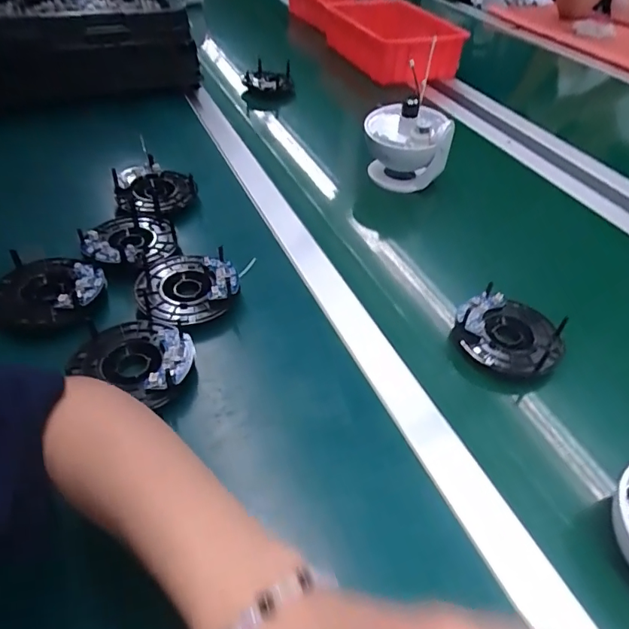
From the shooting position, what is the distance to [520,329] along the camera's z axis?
0.485 metres

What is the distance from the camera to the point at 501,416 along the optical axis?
19.02 inches

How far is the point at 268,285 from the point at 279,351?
3.66 inches

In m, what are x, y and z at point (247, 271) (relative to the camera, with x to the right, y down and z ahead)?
(-0.074, -0.048, 0.540)

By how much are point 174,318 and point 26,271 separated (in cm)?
16.4

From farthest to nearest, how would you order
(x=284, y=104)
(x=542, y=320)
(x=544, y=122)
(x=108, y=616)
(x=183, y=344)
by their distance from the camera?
(x=544, y=122)
(x=284, y=104)
(x=542, y=320)
(x=183, y=344)
(x=108, y=616)

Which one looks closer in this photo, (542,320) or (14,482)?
(14,482)

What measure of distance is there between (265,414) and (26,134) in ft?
2.194

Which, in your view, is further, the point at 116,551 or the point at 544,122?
the point at 544,122

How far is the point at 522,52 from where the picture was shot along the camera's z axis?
1.443 m

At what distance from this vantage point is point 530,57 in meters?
1.441

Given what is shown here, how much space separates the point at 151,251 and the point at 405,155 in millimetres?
360

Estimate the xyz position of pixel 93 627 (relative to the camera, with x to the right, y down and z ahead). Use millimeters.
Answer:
(-127, 180, 280)

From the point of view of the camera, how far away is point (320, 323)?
0.463 metres

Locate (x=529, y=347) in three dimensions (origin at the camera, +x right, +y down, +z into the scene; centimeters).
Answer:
(20.7, 3.2, 47.1)

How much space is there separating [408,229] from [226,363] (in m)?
0.397

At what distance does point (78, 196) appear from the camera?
2.663ft

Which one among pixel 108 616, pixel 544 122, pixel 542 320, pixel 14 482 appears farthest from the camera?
pixel 544 122

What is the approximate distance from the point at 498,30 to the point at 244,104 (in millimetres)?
935

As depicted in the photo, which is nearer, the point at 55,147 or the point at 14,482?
the point at 14,482

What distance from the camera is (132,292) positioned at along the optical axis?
0.490 metres

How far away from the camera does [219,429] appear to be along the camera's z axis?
40.0cm

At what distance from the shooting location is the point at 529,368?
0.448 metres
